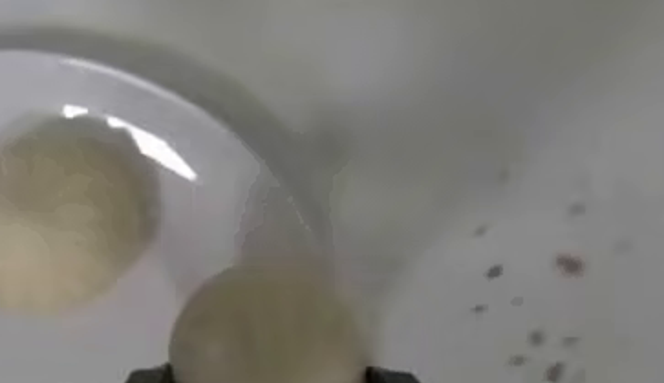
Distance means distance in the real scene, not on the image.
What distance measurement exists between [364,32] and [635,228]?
0.649 feet

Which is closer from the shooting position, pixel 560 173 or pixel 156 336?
pixel 156 336

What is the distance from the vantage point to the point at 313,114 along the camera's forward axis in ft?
1.12

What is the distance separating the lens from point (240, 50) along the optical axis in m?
0.34

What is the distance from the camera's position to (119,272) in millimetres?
302

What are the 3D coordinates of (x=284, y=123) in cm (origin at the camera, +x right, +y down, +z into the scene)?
(-2.7, -3.7, 33.7)

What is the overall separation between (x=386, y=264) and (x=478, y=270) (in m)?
0.05

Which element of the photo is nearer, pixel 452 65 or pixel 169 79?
pixel 169 79

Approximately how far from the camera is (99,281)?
299mm

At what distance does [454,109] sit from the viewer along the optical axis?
0.36 metres

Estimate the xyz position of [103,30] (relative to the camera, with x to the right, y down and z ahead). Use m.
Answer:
(-0.125, -0.088, 0.318)

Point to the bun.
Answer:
(269, 347)

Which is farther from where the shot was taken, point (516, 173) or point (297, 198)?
point (516, 173)

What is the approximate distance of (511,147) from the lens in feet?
1.21

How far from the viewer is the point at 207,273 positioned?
12.13 inches

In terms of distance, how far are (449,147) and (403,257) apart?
0.07 metres

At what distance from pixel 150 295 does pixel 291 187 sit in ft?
0.32

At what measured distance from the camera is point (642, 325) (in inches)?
14.85
